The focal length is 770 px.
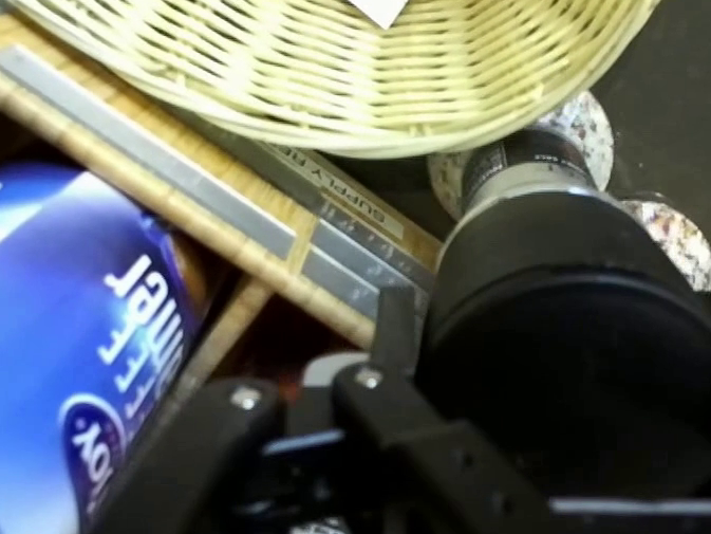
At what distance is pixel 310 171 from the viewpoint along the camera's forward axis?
0.256 metres

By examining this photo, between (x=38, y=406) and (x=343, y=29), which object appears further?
(x=343, y=29)

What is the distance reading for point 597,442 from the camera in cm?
13.6

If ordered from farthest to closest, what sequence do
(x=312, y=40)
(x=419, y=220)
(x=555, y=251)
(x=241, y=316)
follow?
1. (x=419, y=220)
2. (x=312, y=40)
3. (x=241, y=316)
4. (x=555, y=251)

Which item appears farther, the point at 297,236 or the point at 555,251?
the point at 297,236

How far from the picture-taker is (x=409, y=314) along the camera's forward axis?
0.148 meters

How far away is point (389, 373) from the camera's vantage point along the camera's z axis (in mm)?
124

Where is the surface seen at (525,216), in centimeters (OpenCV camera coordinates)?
(3.4, -1.0, 15.4)

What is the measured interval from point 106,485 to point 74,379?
2.6 cm

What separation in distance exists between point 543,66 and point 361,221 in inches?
3.00

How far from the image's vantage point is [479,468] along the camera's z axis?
0.305 ft

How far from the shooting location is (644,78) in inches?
9.92

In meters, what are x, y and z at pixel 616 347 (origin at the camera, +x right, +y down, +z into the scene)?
(0.044, 0.014, 0.129)

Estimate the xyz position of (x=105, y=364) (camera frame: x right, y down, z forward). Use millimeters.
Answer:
(-53, 21, 170)

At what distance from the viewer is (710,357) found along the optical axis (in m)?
0.129

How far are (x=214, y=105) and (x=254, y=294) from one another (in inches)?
2.11

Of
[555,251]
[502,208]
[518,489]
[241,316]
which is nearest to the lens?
[518,489]

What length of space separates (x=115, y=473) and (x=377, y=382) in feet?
0.264

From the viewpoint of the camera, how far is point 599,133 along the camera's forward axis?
0.245m

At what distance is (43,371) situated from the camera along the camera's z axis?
15.4 centimetres

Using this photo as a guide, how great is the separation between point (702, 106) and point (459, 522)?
216 mm

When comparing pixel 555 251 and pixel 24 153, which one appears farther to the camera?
pixel 24 153

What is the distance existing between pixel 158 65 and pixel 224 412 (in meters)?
0.135
